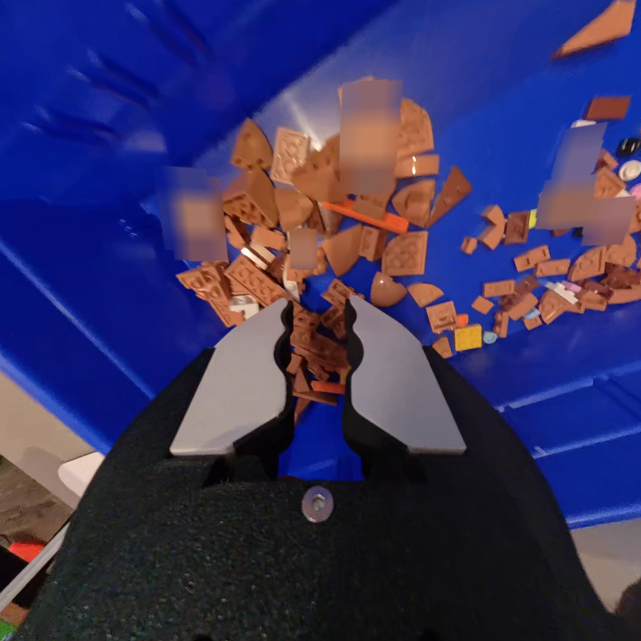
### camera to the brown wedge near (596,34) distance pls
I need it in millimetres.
roughly 108 millimetres

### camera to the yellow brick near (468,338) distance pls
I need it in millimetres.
roughly 174 millimetres

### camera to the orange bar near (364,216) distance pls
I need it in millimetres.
roughly 144 millimetres

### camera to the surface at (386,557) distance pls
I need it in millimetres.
roughly 43 millimetres

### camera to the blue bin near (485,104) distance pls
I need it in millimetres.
roughly 126 millimetres

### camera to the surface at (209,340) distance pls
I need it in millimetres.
roughly 166 millimetres

